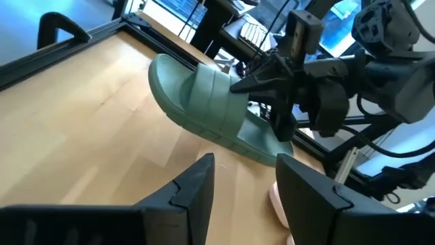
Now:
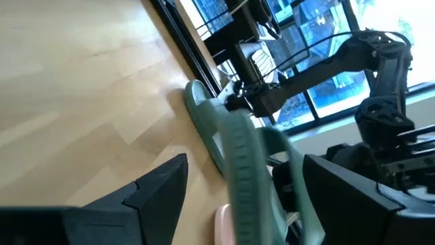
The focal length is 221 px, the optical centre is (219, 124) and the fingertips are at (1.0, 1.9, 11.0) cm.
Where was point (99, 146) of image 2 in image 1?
[141, 179]
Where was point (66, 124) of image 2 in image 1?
[106, 172]
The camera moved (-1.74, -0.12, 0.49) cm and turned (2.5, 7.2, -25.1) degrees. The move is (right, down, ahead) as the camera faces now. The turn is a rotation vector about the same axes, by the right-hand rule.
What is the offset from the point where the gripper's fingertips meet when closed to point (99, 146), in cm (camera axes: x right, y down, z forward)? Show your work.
Same point in image 1: (141, 179)
Lens distortion: small, but the parallax is too slight for a reliable depth
Estimated depth ≈ 29.6 cm
Right of the camera ≈ -16.3 cm
Down from the camera ≈ 2.9 cm
From the fingertips = (right, down, depth) − fingertips = (-16.3, 2.9, 29.6) − (1.0, 1.9, 11.0) = (-17.3, 1.0, 18.6) cm
Would closing now pinch that exact spot? no
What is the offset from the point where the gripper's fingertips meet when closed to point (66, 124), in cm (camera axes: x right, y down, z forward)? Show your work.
Same point in image 1: (106, 172)
Lens distortion: small
Without the rotation = (106, 172) rotated by (-2.5, -7.2, 25.1) degrees = (55, 123)
Shift in x = 55 − 66 = -11 px
Pixels from centre = 55 − 219 = -164 px
Depth = (focal length × move right − pixels from centre × move ahead) / shift = (221 × (-1.74) − (-164) × 0.49) / (-11) = (-384.54 − (-80.36)) / (-11) = -304.18 / (-11) = 27.7 cm
Right of the camera ≈ -19.4 cm
Down from the camera ≈ -0.1 cm
From the fingertips = (right, down, depth) − fingertips = (-19.4, -0.1, 27.7) − (1.0, 1.9, 11.0) = (-20.4, -2.0, 16.7) cm
Would closing now pinch that exact spot? no
